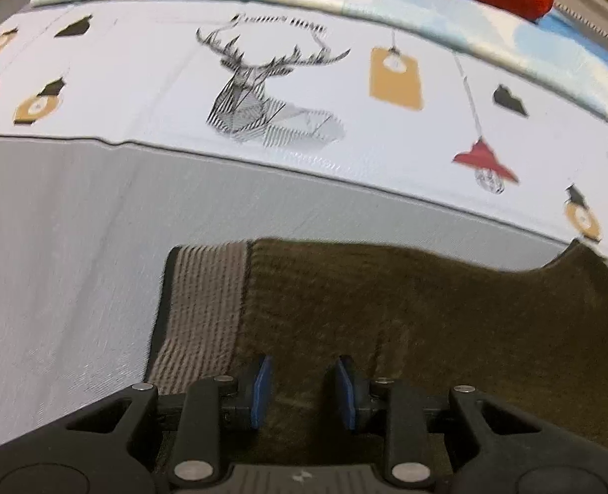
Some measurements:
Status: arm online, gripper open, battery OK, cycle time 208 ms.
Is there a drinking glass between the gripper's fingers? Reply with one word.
No
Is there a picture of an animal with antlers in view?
Yes, there is a drawing of an antlered animal on the white surface.
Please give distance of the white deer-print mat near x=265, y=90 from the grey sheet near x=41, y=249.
248mm
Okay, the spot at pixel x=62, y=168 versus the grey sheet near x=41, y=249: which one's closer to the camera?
The grey sheet near x=41, y=249
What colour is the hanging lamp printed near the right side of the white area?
Red
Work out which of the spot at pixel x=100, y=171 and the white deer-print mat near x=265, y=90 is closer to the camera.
The spot at pixel x=100, y=171
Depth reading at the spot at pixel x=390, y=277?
207mm
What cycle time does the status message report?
208 ms
